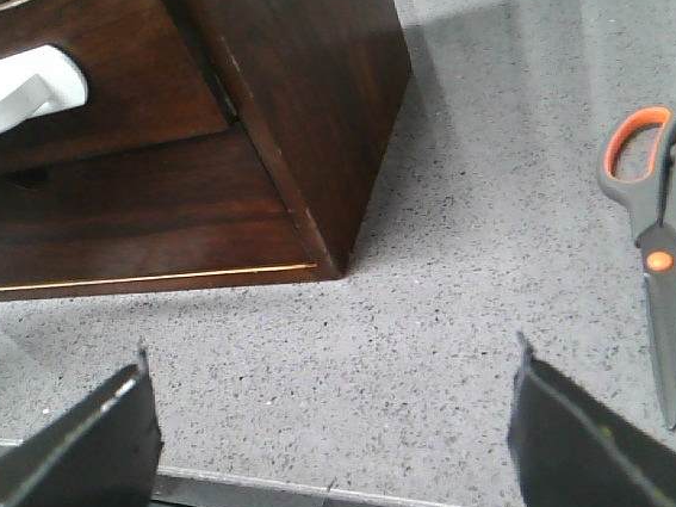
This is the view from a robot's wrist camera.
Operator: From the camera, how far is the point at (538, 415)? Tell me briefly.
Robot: Approximately 8.8cm.
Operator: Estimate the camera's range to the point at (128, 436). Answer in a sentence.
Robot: That's 8.6cm.
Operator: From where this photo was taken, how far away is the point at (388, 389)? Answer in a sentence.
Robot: I'd estimate 28.4cm.
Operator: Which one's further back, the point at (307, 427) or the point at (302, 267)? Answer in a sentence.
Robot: The point at (302, 267) is the more distant one.
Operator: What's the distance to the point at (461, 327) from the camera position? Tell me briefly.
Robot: 29.5cm from the camera.
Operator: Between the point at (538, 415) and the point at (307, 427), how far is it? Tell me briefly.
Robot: 21.2cm or so.
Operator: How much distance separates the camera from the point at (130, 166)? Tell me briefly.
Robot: Estimated at 32.2cm.
